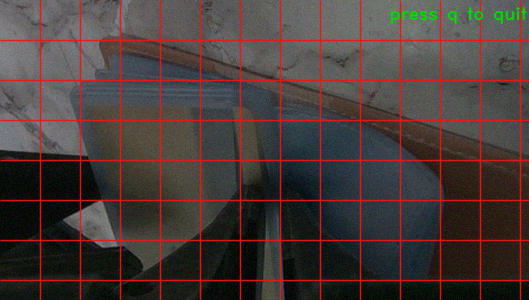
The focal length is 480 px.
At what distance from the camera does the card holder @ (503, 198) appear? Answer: 9.9 centimetres
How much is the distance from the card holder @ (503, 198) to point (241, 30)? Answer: 8.0 centimetres
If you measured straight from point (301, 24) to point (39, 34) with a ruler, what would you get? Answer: 17.1 centimetres
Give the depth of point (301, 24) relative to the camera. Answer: 11.8 centimetres
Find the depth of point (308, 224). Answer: 10.7 centimetres
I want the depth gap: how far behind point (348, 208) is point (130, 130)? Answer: 2.8 centimetres
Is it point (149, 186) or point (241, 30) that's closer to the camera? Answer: point (241, 30)
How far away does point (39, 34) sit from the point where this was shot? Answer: 23.8 centimetres
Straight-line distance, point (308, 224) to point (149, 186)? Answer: 7.9 centimetres
